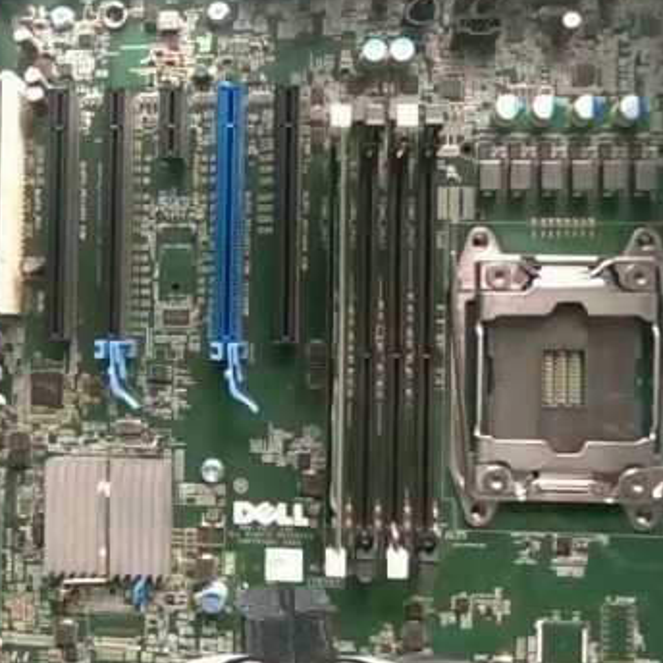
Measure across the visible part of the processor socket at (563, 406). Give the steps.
Physical size ≈ 8.4 cm
Edges: (563, 257), (563, 502)
Apparent size = 502 − 257 = 245 px
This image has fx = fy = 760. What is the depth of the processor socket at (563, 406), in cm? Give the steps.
Distance = focal length × physical size ÷ apparent size = 760 × 8.4 ÷ 245 = 26.1 cm
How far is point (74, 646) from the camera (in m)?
0.28
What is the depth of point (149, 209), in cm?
27.9
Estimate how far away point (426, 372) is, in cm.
26.7
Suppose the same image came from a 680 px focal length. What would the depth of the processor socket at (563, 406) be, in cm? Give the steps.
Distance = focal length × physical size ÷ apparent size = 680 × 8.4 ÷ 245 = 23.3 cm
